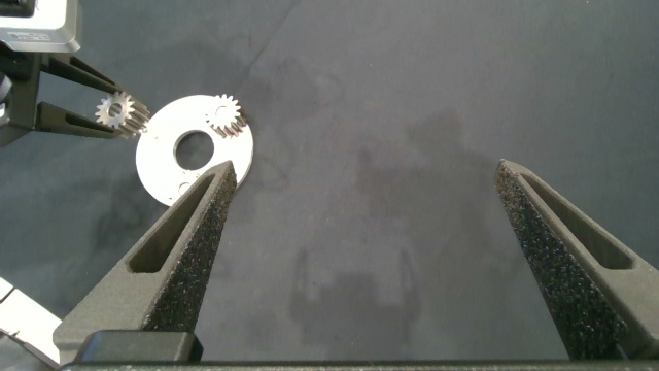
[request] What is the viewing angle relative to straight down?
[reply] 14°
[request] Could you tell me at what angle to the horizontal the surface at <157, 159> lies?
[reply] 2°
